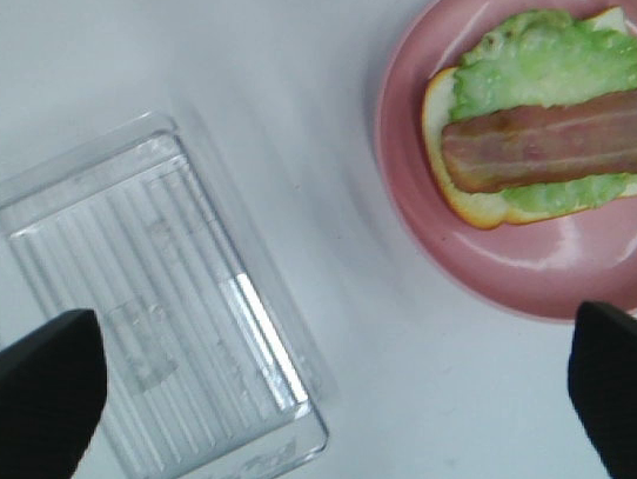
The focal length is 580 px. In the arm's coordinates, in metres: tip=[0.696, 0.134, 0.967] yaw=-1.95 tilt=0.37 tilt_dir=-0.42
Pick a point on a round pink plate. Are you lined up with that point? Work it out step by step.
Round pink plate: at (628, 252)
Where the gripper would land: (323, 250)
Offset right in the image: about 0.182 m
Offset up in the image: about 0.003 m
Image right, in the arm's axes = (cos(yaw), sin(yaw)) = (cos(-1.95), sin(-1.95)) = (-0.370, -0.929)
Image up, in the arm's axes = (-sin(yaw), cos(yaw)) = (0.929, -0.370)
Move = offset right * image right + offset up * image up = 0.182 * (-0.370, -0.929) + 0.003 * (0.929, -0.370) = (-0.065, -0.170) m
New position = tip + move = (0.696, 0.134) + (-0.065, -0.170) = (0.631, -0.036) m
Distance to move = sqrt((-0.065)^2 + (-0.170)^2) = 0.182 m
Lined up (within 0.02 m)? 0.182 >= 0.02, so no
